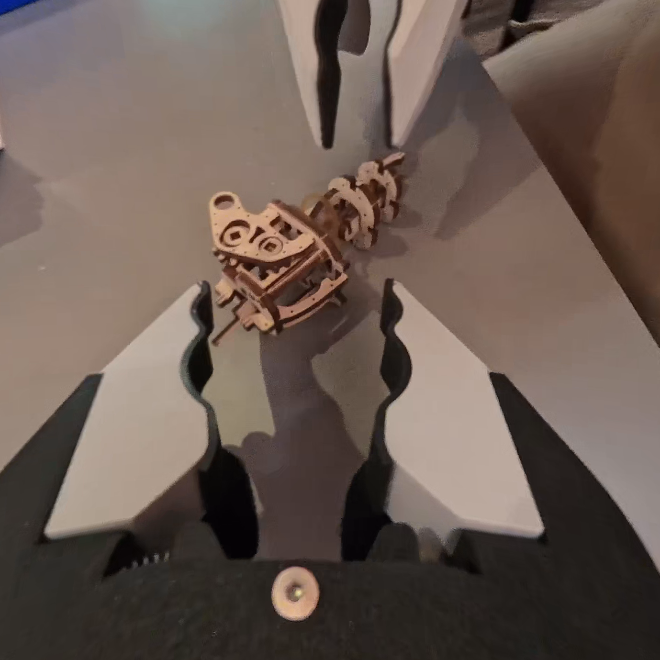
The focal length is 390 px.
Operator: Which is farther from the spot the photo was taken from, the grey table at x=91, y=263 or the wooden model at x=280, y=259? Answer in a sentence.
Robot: I think the grey table.
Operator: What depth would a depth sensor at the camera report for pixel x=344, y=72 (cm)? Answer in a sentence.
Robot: Its depth is about 23 cm.
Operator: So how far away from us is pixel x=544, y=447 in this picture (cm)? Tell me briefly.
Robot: About 8 cm from the camera.
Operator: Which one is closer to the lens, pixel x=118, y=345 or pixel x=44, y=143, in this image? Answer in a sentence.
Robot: Pixel x=118, y=345 is nearer the lens.
